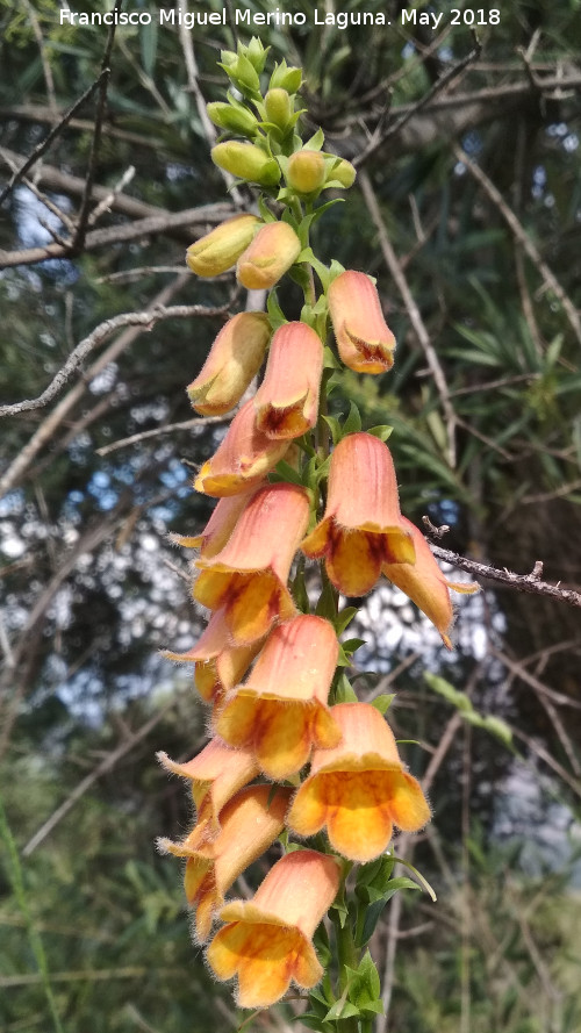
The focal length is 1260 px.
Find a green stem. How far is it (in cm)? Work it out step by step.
Pixel: (344, 962)
Edges: (337, 911), (350, 1032)
Apparent span = sqrt((350 - 337)^2 + (1032 - 911)^2) = 122 px
Actual span: about 2.2 cm
Distance = focal length * actual span / apparent span = 1260 * 2.2 / 122 = 22.7 cm
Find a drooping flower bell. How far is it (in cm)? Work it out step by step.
Pixel: (359, 788)
Edges: (352, 860), (366, 703)
Apparent span = sqrt((366 - 352)^2 + (860 - 703)^2) = 158 px
Actual span: about 2.8 cm
Distance = focal length * actual span / apparent span = 1260 * 2.8 / 158 = 22.3 cm
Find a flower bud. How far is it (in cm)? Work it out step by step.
Pixel: (230, 364)
Edges: (201, 413), (262, 313)
Apparent span = sqrt((262 - 201)^2 + (413 - 313)^2) = 117 px
Actual span: about 2.3 cm
Distance = focal length * actual span / apparent span = 1260 * 2.3 / 117 = 24.8 cm
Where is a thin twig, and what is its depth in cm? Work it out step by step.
Pixel: (411, 311)
Edges: (363, 170), (453, 467)
Apparent span = sqrt((453 - 363)^2 + (467 - 170)^2) = 310 px
Actual span: about 9.9 cm
Distance = focal length * actual span / apparent span = 1260 * 9.9 / 310 = 40.2 cm
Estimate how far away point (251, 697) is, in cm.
23.0
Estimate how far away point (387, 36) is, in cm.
45.0
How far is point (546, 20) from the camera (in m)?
0.458
